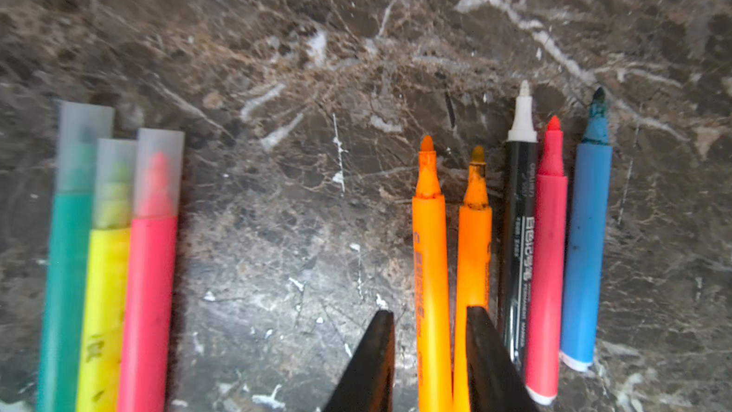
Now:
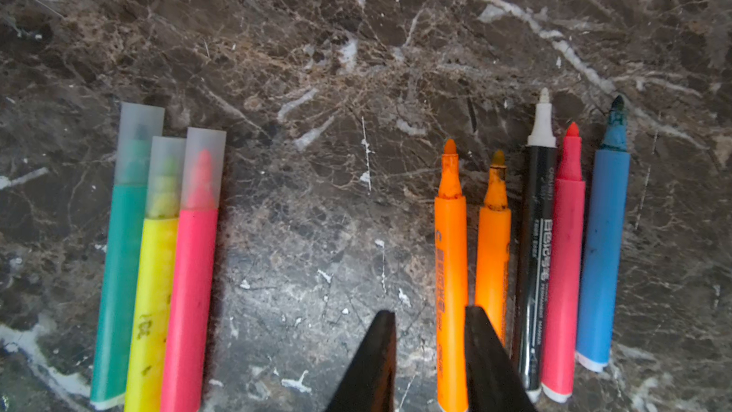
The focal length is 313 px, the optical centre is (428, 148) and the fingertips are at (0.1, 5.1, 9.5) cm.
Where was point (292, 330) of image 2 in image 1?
[262, 343]
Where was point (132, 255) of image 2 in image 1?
[79, 269]
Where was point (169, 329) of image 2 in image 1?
[123, 348]
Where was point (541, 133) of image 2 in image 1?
[522, 127]
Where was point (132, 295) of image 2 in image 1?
[80, 313]
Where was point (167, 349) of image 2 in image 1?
[122, 370]
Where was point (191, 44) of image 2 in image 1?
[143, 37]
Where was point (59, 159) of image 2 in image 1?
out of view
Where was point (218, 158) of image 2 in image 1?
[176, 161]
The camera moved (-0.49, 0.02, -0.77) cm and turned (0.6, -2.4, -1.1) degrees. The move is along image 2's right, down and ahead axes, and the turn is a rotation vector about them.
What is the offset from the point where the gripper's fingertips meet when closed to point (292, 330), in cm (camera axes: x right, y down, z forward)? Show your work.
In image 1: (262, 343)
Lens distortion: small
Corrected for the turn = (262, 343) rotated by (-0.6, 2.4, 1.1) degrees = (274, 340)
Disparity in x = 274 − 292 = -18 px
Pixels from centre = 274 − 428 = -154 px
Depth = (focal length × move right − pixels from centre × move ahead) / disparity = (313 × (-0.49) − (-154) × (-0.77)) / (-18) = (-153.37 − 118.58) / (-18) = -271.95 / (-18) = 15.1 cm
Right of the camera ≈ -6.6 cm
Down from the camera ≈ 8.2 cm
Offset = (right, down, depth) − fingertips = (-6.6, 8.2, 15.1) − (0.1, 5.1, 9.5) = (-6.7, 3.1, 5.6) cm
Between the fingers? no
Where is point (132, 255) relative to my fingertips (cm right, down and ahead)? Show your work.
In image 1: (79, 269)
Lens distortion: small
Corrected for the turn = (79, 269) rotated by (-0.6, 2.4, 1.1) degrees = (104, 261)
Disparity in x = 104 − 132 = -28 px
Pixels from centre = 104 − 428 = -324 px
Depth = (focal length × move right − pixels from centre × move ahead) / disparity = (313 × (-0.49) − (-324) × (-0.77)) / (-28) = (-153.37 − 249.48) / (-28) = -402.85 / (-28) = 14.4 cm
Right of the camera ≈ -13.7 cm
Down from the camera ≈ 4.6 cm
Offset = (right, down, depth) − fingertips = (-13.7, 4.6, 14.4) − (0.1, 5.1, 9.5) = (-13.8, -0.5, 4.9) cm
Between the fingers? no
